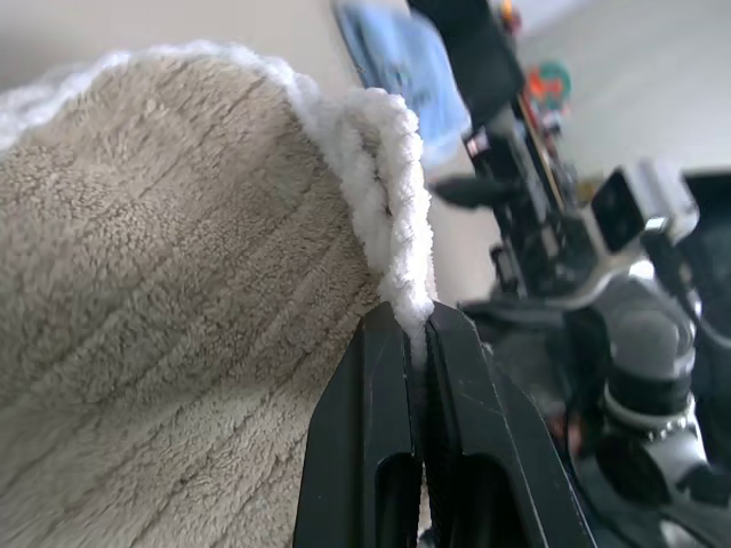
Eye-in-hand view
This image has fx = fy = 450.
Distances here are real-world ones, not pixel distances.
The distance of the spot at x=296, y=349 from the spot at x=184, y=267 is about 3cm.
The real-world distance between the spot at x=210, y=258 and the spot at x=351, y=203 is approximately 3cm.
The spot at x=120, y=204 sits 9cm from the camera.
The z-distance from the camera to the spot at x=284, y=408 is 10cm.
